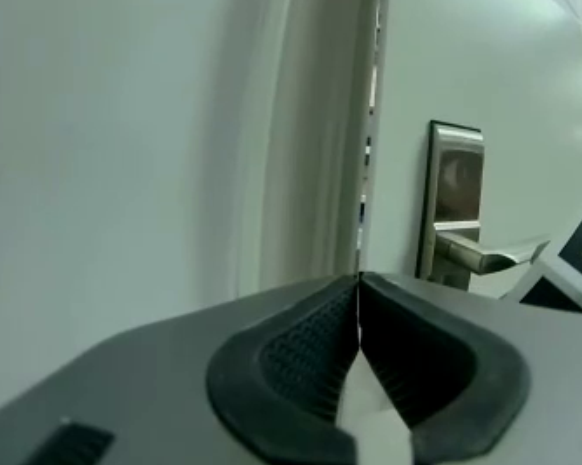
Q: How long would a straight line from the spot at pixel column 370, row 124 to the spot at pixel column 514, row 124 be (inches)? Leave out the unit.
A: 8.0
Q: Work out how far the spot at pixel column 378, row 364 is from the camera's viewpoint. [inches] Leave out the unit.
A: 4.2
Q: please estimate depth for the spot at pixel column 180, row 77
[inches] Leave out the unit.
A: 9.8
